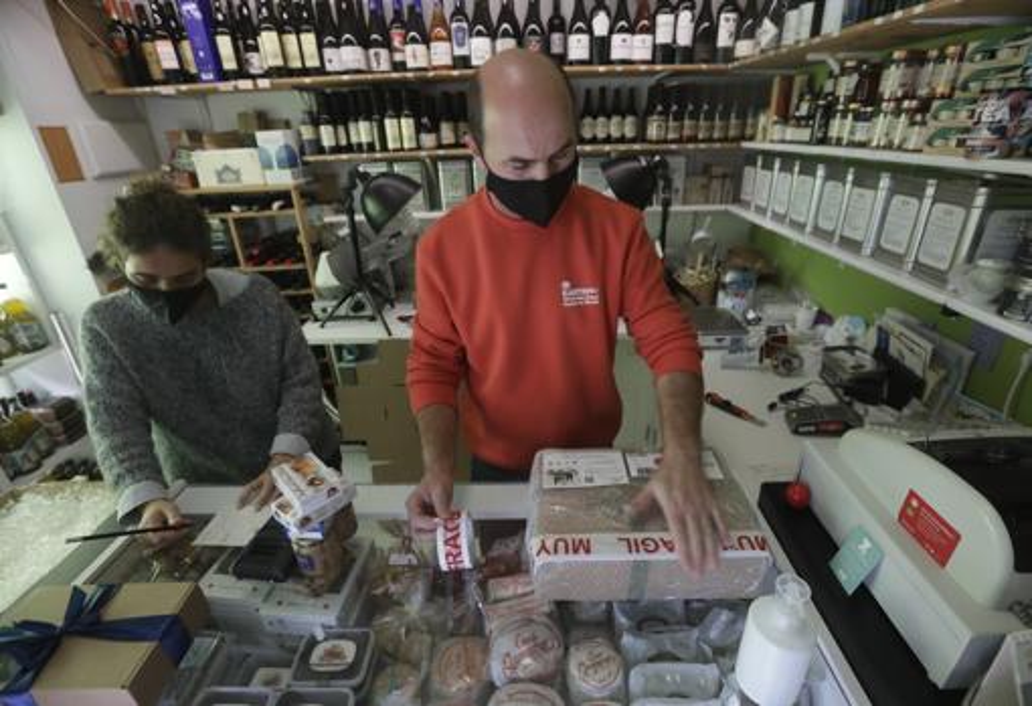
Operator: the man in red sweatshirt seen at [545, 314], width
Give it in inches. Round it.
Robot: ~16 inches.
Operator: the woman in gray sweater seen at [191, 367], width
Give it in inches. Round it.
Robot: ~16 inches.
Operator: Which one's further back, the white box on shelf seen at [229, 166] or the man in red sweatshirt seen at [545, 314]?
Robot: The white box on shelf.
